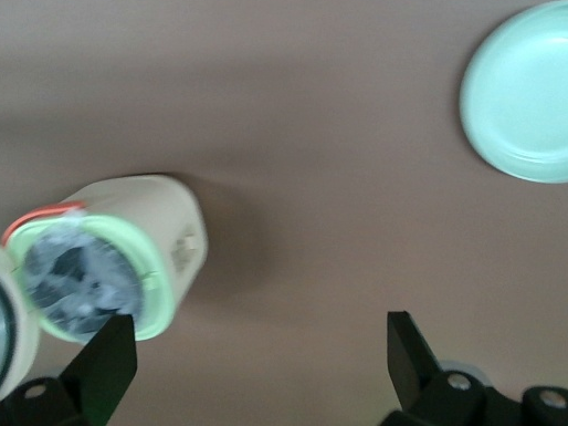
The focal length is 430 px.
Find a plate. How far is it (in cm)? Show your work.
Pixel: (550, 93)
Opposite edges: (550, 2), (550, 182)
Apparent span = 182 - 2 = 180 px
True span ~ 19.9 cm
Depth = focal length * true span / apparent span = 430 * 19.9 / 180 = 47.5 cm
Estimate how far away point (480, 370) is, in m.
0.624
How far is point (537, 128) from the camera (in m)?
0.483
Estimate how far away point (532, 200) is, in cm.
52.3
